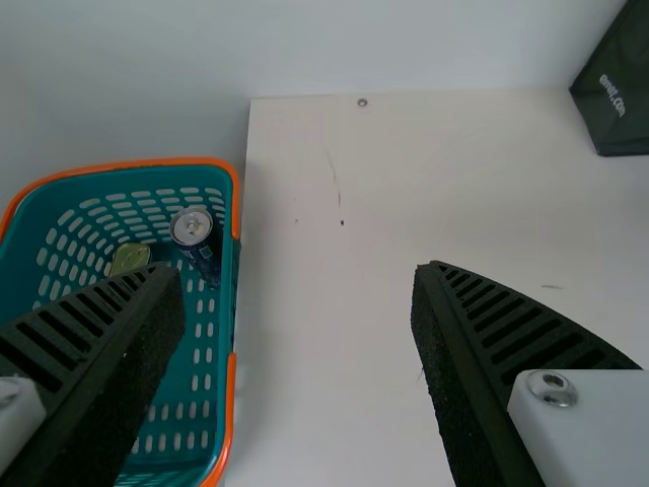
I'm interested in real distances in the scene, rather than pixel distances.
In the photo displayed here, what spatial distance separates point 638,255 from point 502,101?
275mm

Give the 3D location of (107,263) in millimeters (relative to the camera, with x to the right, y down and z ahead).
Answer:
(-325, 39, 589)

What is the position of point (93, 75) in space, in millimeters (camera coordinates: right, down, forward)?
(-325, -228, 551)

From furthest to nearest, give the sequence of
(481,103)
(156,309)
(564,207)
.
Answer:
(481,103) → (564,207) → (156,309)

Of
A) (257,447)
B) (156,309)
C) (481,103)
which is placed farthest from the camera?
(481,103)

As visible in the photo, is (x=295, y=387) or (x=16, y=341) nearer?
(x=16, y=341)

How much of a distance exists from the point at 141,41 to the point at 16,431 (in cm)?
56.5

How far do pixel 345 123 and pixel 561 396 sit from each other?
0.54 meters

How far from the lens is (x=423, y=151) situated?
0.55 metres

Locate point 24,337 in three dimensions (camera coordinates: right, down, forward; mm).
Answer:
(-61, 20, 80)

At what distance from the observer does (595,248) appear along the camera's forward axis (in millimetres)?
474

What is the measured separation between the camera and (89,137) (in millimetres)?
652

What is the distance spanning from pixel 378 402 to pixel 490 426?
365 mm

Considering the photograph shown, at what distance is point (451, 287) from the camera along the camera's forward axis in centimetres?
10.3

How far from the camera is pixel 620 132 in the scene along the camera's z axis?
19.96 inches

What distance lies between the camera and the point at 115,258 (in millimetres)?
592

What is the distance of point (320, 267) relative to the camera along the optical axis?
1.555 ft

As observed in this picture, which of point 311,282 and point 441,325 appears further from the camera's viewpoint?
point 311,282

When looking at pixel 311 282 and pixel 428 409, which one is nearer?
pixel 428 409

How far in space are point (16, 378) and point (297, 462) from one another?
371 millimetres

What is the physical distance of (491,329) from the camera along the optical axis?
0.09 m

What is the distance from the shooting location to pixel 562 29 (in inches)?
20.46

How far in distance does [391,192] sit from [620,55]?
0.33 m
